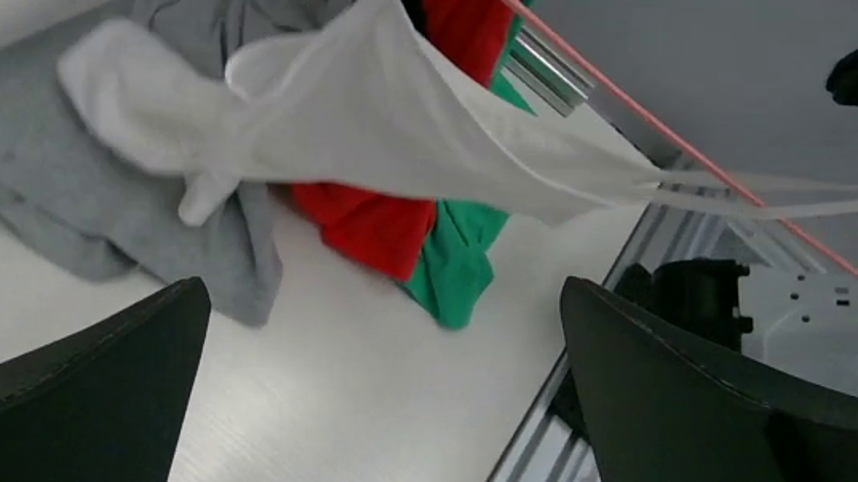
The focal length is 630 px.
The straight-line distance between the gripper tips and the white cloth at (x=355, y=102) is 20 centimetres.
